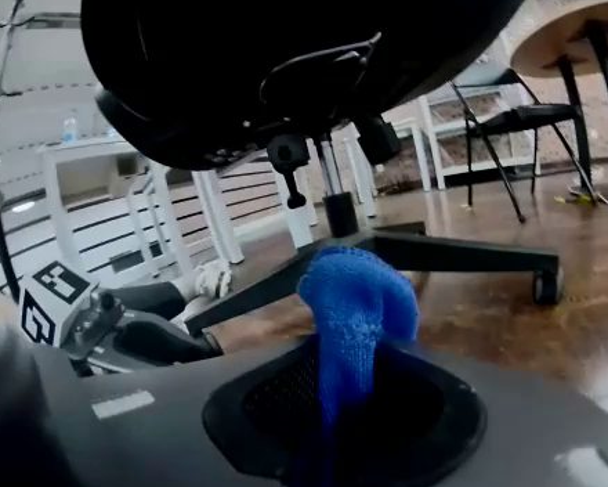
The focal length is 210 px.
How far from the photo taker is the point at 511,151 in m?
1.50

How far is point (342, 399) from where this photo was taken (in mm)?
93

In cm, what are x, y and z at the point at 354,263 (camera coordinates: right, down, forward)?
(2.5, 1.0, 10.0)

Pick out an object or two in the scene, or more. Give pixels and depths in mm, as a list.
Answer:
- blue cloth [353, 298]: 96 mm

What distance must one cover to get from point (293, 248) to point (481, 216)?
925mm

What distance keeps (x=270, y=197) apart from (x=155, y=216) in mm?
1695

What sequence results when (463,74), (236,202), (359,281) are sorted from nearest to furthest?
(359,281) < (463,74) < (236,202)

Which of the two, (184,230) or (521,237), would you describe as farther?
(184,230)

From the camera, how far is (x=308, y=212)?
1641mm

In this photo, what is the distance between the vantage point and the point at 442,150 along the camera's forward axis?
2.02 meters

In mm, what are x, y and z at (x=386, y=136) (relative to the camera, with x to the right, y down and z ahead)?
(130, -178, 300)

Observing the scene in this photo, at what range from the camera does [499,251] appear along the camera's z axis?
0.22 meters

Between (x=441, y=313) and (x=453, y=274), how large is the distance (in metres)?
0.14

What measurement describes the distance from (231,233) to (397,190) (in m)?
2.18

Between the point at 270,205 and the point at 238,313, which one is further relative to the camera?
the point at 270,205

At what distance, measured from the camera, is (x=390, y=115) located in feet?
7.45

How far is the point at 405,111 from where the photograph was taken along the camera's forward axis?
2.14 metres

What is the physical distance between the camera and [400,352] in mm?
79
